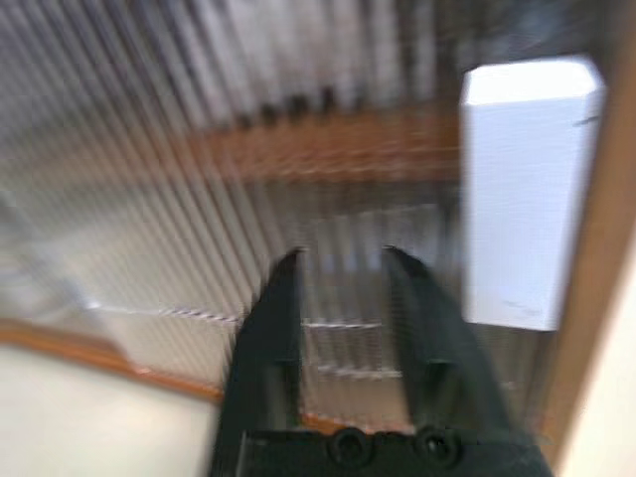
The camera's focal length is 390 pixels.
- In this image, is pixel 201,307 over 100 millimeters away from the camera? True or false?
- True
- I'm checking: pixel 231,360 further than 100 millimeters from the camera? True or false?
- False
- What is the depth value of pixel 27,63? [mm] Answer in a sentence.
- It's about 125 millimeters away.
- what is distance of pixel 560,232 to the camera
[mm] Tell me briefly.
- 83 millimeters.
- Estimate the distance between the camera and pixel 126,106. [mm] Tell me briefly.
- Around 125 millimeters.
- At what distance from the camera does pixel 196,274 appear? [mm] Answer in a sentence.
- Its depth is about 173 millimeters.
